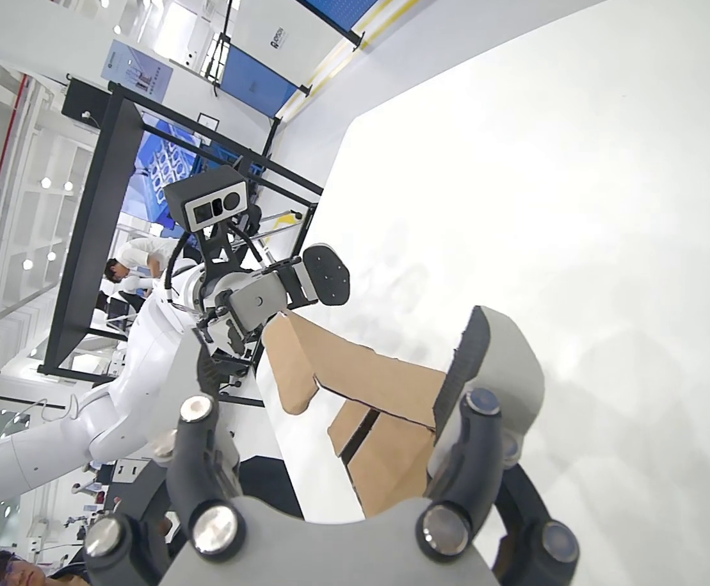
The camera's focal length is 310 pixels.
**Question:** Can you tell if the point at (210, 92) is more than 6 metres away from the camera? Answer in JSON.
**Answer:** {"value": false}

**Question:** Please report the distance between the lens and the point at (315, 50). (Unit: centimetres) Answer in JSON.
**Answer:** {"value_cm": 211.3}

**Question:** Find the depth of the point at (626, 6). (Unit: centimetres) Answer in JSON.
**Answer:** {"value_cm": 21.5}

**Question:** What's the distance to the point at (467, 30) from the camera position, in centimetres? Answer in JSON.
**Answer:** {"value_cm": 110.6}

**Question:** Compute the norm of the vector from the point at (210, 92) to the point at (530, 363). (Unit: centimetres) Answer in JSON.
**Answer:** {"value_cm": 381.2}

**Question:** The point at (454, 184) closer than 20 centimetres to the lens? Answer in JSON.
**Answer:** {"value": false}

